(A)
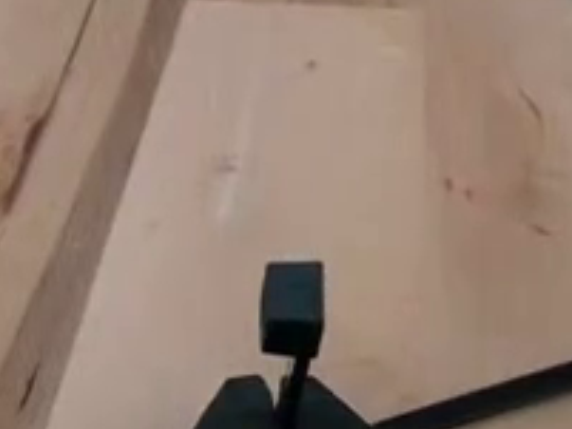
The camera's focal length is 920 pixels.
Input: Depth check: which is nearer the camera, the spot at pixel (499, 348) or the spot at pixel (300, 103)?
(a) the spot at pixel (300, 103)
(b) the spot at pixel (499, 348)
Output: (b) the spot at pixel (499, 348)
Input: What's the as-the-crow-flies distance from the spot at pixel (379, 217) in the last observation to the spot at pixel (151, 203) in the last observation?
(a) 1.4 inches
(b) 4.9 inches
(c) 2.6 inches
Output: (a) 1.4 inches
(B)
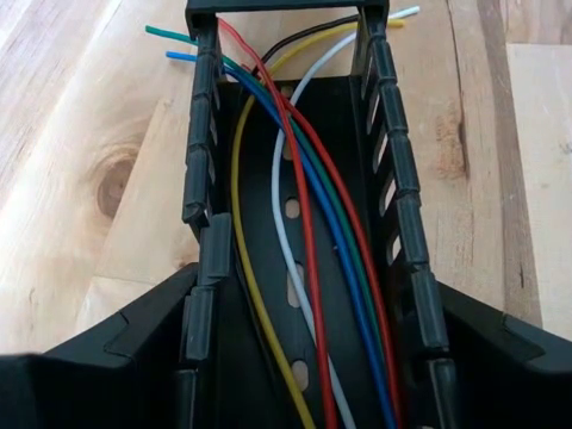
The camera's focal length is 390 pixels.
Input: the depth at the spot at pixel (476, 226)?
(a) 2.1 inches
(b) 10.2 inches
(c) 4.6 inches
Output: (c) 4.6 inches
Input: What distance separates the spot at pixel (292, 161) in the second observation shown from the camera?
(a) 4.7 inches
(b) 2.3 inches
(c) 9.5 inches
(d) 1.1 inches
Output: (a) 4.7 inches
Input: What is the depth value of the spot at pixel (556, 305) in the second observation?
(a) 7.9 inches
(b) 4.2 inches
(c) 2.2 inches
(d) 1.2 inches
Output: (b) 4.2 inches
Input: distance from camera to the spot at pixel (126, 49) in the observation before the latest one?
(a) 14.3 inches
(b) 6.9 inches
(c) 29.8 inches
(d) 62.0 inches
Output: (b) 6.9 inches
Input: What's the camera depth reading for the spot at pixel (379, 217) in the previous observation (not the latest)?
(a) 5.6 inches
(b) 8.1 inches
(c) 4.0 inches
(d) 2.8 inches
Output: (a) 5.6 inches
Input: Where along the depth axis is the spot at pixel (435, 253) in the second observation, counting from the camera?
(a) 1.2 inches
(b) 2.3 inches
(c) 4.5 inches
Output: (c) 4.5 inches
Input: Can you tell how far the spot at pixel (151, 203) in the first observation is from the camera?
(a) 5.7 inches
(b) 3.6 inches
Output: (a) 5.7 inches
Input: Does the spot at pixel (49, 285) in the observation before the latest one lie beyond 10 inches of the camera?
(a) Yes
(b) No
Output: (b) No
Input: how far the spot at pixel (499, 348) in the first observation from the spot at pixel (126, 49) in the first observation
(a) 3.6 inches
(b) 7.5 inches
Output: (a) 3.6 inches
